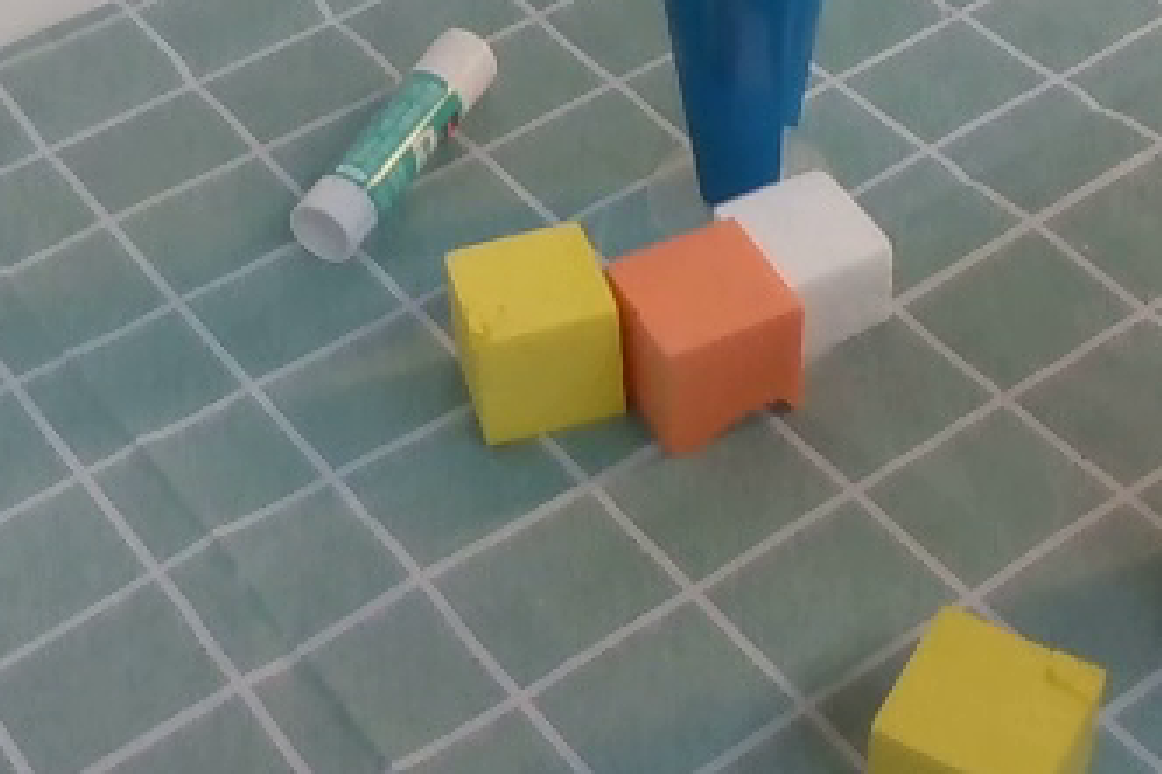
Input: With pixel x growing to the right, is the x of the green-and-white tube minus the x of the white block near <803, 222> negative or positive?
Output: negative
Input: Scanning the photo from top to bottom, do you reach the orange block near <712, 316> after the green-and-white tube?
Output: yes
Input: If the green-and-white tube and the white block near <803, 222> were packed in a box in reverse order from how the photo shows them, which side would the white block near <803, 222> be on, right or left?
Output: left
